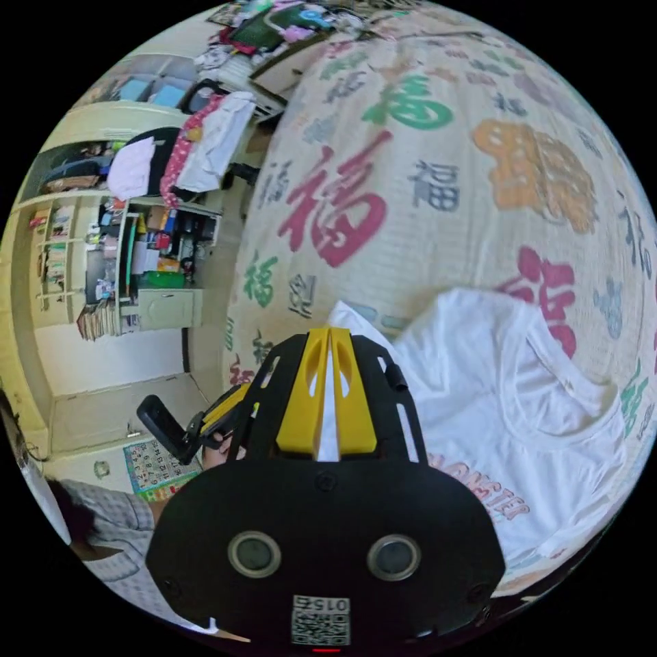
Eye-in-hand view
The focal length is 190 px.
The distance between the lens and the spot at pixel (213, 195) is 126.1 centimetres.
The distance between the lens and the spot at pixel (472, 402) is 16.4 centimetres.
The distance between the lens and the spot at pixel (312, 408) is 7.1 centimetres.
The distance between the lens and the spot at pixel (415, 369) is 20.0 centimetres.
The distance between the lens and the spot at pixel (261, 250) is 34.3 centimetres.
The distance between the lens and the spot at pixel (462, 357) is 17.0 centimetres.
